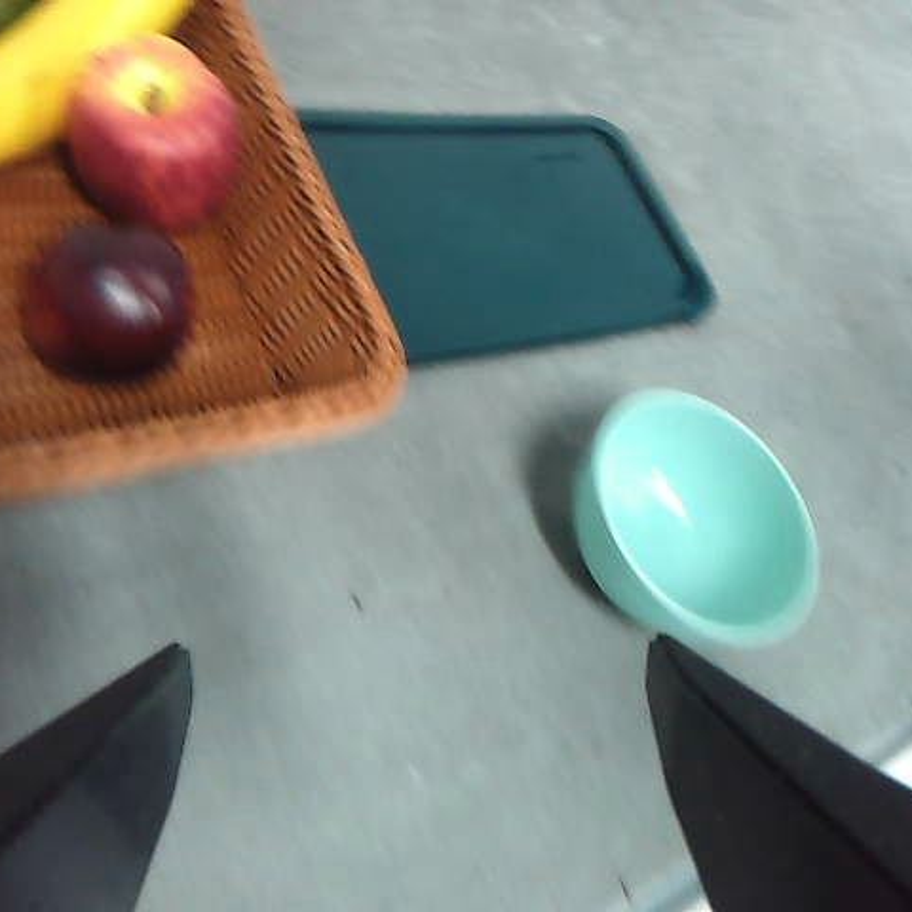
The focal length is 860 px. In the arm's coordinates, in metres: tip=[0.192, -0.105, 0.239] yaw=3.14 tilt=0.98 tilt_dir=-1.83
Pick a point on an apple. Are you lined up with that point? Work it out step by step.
Apple: pixel (156, 130)
Spot straight below the gripper: (198, 874)
Error right in the picture ~ -0.064 m
Error up in the picture ~ 0.255 m
Picture right, in the arm's axes = (cos(yaw), sin(yaw)) = (cos(3.14), sin(3.14)) = (-1.000, 0.002)
Picture up, in the arm's axes = (-sin(yaw), cos(yaw)) = (-0.002, -1.000)
Move = error right * picture right + error up * picture up = -0.064 * (-1.000, 0.002) + 0.255 * (-0.002, -1.000) = (0.063, -0.255) m
Goal = tip + move = (0.192, -0.105) + (0.063, -0.255) = (0.255, -0.360) m
Distance to move = sqrt(0.063**2 + (-0.255)**2) = 0.263 m
Lined up (within 0.02 m)? 0.263 >= 0.02, so no
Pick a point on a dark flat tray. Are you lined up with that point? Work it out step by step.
Dark flat tray: pixel (504, 228)
Spot straight below the gripper: (198, 874)
Error right in the picture ~ 0.127 m
Error up in the picture ~ 0.347 m
Picture right, in the arm's axes = (cos(yaw), sin(yaw)) = (cos(3.14), sin(3.14)) = (-1.000, 0.002)
Picture up, in the arm's axes = (-sin(yaw), cos(yaw)) = (-0.002, -1.000)
Move = error right * picture right + error up * picture up = 0.127 * (-1.000, 0.002) + 0.347 * (-0.002, -1.000) = (-0.128, -0.347) m
Goal = tip + move = (0.192, -0.105) + (-0.128, -0.347) = (0.064, -0.452) m
Distance to move = sqrt((-0.128)**2 + (-0.347)**2) = 0.370 m
Lined up (within 0.02 m)? 0.370 >= 0.02, so no
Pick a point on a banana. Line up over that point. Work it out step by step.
Banana: pixel (0, 86)
Spot straight below the gripper: (198, 874)
Error right in the picture ~ -0.125 m
Error up in the picture ~ 0.271 m
Picture right, in the arm's axes = (cos(yaw), sin(yaw)) = (cos(3.14), sin(3.14)) = (-1.000, 0.002)
Picture up, in the arm's axes = (-sin(yaw), cos(yaw)) = (-0.002, -1.000)
Move = error right * picture right + error up * picture up = -0.125 * (-1.000, 0.002) + 0.271 * (-0.002, -1.000) = (0.124, -0.271) m
Goal = tip + move = (0.192, -0.105) + (0.124, -0.271) = (0.316, -0.376) m
Distance to move = sqrt(0.124**2 + (-0.271)**2) = 0.298 m
Already lined up (within 0.02 m)? 0.298 >= 0.02, so no
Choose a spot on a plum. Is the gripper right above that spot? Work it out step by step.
Plum: pixel (107, 297)
Spot straight below the gripper: (198, 874)
Error right in the picture ~ -0.067 m
Error up in the picture ~ 0.173 m
Picture right, in the arm's axes = (cos(yaw), sin(yaw)) = (cos(3.14), sin(3.14)) = (-1.000, 0.002)
Picture up, in the arm's axes = (-sin(yaw), cos(yaw)) = (-0.002, -1.000)
Move = error right * picture right + error up * picture up = -0.067 * (-1.000, 0.002) + 0.173 * (-0.002, -1.000) = (0.067, -0.173) m
Goal = tip + move = (0.192, -0.105) + (0.067, -0.173) = (0.259, -0.278) m
Distance to move = sqrt(0.067**2 + (-0.173)**2) = 0.186 m
Lined up (within 0.02 m)? 0.186 >= 0.02, so no
